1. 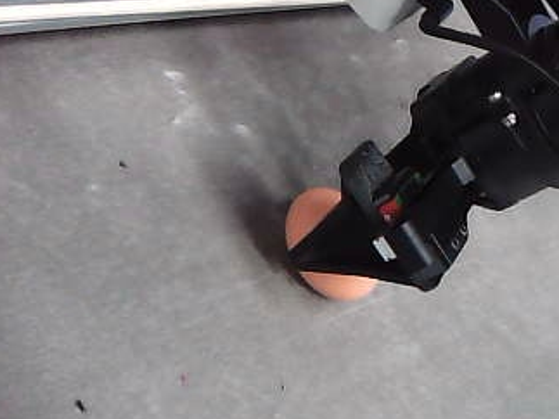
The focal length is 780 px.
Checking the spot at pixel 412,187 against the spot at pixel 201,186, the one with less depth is the spot at pixel 412,187.
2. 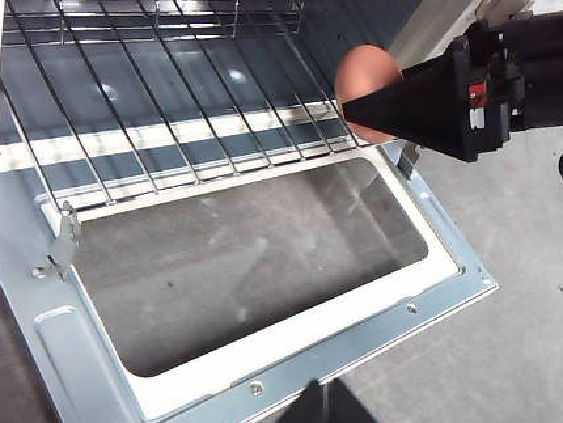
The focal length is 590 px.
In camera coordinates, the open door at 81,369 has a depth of 26.3 cm.
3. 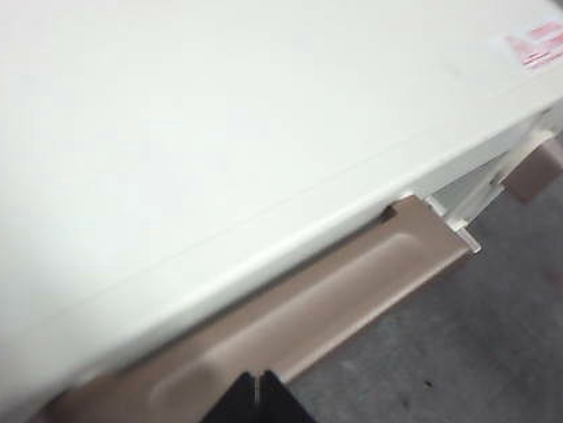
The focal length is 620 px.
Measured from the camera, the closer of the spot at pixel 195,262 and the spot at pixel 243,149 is the spot at pixel 195,262.
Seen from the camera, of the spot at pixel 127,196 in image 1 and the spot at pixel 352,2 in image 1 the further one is the spot at pixel 127,196 in image 1.
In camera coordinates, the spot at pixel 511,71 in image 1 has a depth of 29.4 cm.
